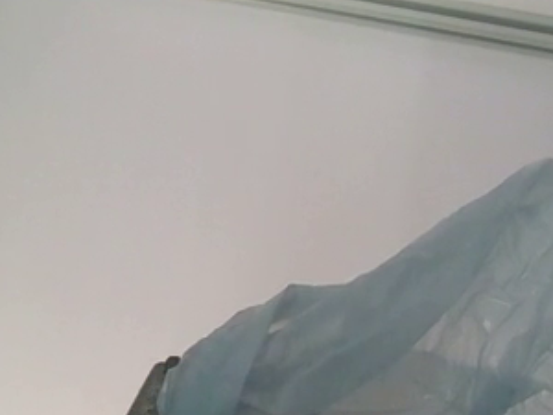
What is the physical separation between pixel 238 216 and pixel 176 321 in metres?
0.127

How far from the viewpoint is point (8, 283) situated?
2.572 feet

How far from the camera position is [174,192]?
83.0 centimetres

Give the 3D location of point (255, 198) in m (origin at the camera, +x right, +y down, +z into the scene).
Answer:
(-0.025, -0.008, 0.835)

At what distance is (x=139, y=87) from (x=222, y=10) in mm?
130

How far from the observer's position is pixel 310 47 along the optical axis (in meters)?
0.900

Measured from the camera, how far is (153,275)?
798 mm

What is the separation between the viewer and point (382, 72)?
0.896 metres

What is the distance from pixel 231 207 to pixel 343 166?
12.6 centimetres

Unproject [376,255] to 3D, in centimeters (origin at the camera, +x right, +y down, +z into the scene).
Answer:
(9.9, 5.1, 82.5)

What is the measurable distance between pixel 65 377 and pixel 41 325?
5.9 cm

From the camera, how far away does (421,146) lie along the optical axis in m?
0.871

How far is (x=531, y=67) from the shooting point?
0.913m

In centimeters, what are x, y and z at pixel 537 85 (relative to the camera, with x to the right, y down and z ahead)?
(27.6, -12.7, 90.6)

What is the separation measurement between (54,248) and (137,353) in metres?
0.140

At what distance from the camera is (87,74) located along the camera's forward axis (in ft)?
2.852

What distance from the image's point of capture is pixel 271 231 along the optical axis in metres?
0.824

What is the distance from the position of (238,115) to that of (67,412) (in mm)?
358
